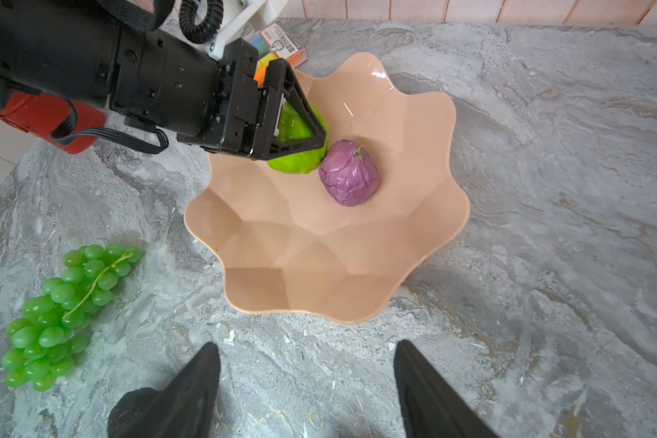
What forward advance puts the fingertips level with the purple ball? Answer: About 15.3 centimetres.
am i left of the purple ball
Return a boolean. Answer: True
